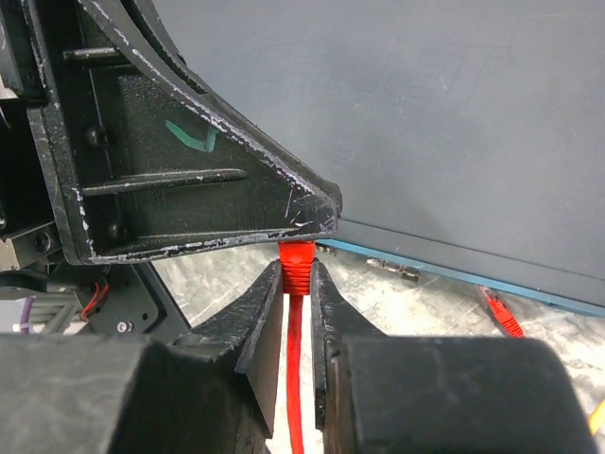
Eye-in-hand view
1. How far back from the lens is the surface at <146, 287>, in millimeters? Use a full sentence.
The surface at <146, 287> lies at roughly 352 mm from the camera.
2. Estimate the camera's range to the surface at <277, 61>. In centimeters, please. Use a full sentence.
From the viewpoint of this photo, the surface at <277, 61> is 32.0 cm away.
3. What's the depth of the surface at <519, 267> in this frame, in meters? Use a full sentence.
The camera sees the surface at <519, 267> at a depth of 0.235 m.
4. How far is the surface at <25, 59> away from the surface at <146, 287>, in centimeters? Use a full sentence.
The actual distance between the surface at <25, 59> and the surface at <146, 287> is close to 28.6 cm.
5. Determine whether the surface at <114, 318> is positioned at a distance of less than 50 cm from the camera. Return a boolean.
True
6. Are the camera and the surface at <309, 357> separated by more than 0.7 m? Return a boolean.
False
